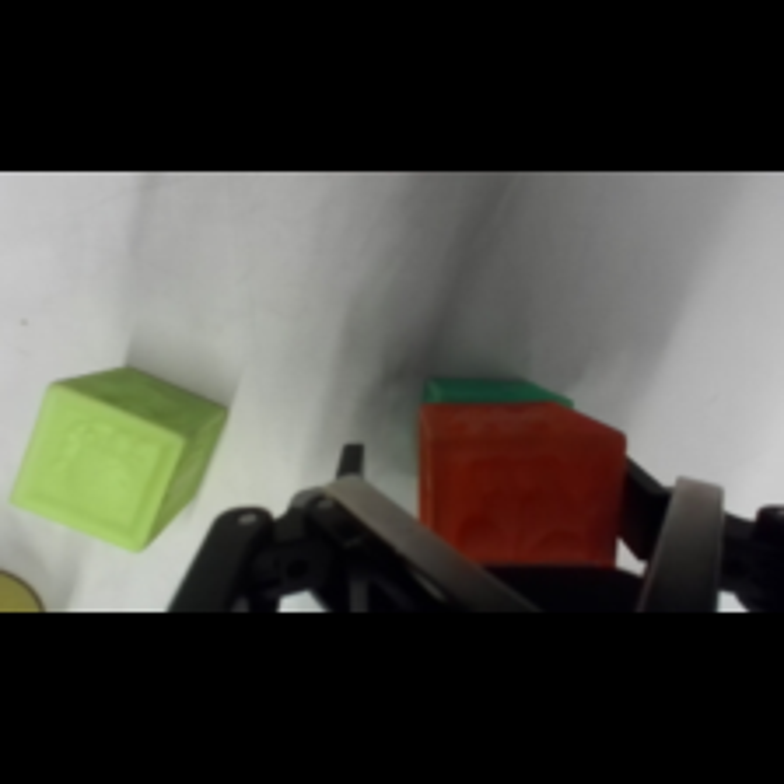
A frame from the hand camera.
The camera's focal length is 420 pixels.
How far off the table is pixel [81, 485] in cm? About 4.9 cm
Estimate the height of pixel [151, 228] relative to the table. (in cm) About 0.0 cm
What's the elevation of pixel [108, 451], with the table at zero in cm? About 4.9 cm
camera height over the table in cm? About 21.3 cm
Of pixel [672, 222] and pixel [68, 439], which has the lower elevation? Pixel [672, 222]
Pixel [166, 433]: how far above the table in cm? About 4.9 cm
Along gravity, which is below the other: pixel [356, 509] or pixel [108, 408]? Pixel [108, 408]
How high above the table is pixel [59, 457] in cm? About 4.9 cm
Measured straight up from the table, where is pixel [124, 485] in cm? About 4.9 cm
